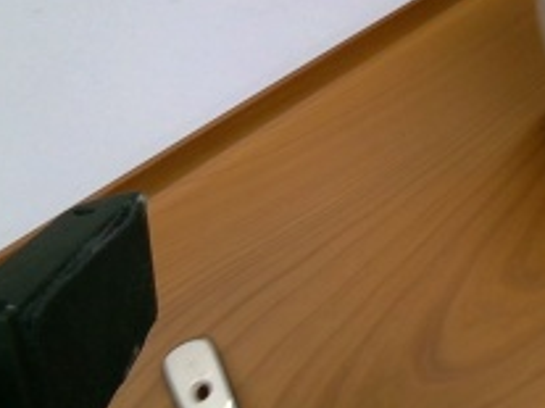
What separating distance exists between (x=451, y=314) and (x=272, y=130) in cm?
10.4

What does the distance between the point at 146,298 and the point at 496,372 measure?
0.432ft

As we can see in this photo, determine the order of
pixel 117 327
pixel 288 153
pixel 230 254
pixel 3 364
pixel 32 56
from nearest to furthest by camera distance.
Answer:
pixel 3 364
pixel 117 327
pixel 230 254
pixel 288 153
pixel 32 56

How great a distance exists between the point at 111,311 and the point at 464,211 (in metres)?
0.159

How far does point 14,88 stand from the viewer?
266 millimetres

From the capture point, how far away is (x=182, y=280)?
20.7 cm

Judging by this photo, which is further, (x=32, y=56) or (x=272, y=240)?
(x=32, y=56)

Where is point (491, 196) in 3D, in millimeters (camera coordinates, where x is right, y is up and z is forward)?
(86, 3, 216)

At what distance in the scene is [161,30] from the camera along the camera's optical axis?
0.279 metres

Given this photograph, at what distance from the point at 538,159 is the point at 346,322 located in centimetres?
10.7

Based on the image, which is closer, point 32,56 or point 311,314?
point 311,314

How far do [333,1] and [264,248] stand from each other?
141mm

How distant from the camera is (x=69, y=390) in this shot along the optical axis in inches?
2.98

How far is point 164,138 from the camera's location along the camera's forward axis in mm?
246

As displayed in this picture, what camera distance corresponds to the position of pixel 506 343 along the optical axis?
0.185m

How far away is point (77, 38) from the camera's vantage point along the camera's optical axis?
280mm

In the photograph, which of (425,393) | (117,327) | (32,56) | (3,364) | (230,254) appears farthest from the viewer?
(32,56)

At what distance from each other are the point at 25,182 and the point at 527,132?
8.07 inches

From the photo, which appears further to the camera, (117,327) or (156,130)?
(156,130)

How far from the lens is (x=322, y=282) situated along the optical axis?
0.202m

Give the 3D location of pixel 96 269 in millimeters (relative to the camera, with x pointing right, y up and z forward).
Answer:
(-24, -9, 83)

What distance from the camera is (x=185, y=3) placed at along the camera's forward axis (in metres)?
0.288

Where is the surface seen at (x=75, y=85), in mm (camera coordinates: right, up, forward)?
(-85, 51, 264)
